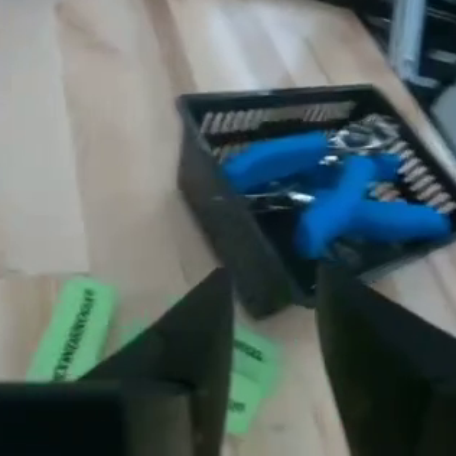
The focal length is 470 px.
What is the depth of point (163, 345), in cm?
6.6
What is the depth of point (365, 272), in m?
0.208
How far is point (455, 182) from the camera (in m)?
0.281
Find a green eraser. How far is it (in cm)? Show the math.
Pixel: (71, 342)
Endpoints: (48, 324), (103, 347)
Apparent span = √((103 − 48)² + (347 − 324)²) = 60 px
Physical span ≈ 2.3 cm
Distance = focal length × physical span ÷ apparent span = 470 × 2.3 ÷ 60 = 18.0 cm
